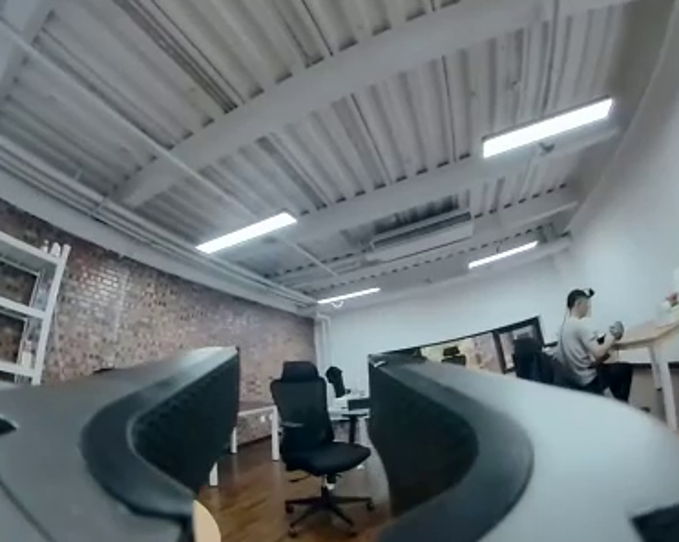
Of the pair the spot at <417, 176> and the spot at <376, 473>, the one farther out is the spot at <417, 176>.
The spot at <165, 57> sits 1.3 m from the camera.
Looking through the camera, the spot at <362, 311> is about 6.0 m away.
Along the camera's viewing axis, the spot at <287, 166> is 2.7 m out.
Relative to the spot at <393, 172>, the spot at <232, 322> is further back by 1.5 m.
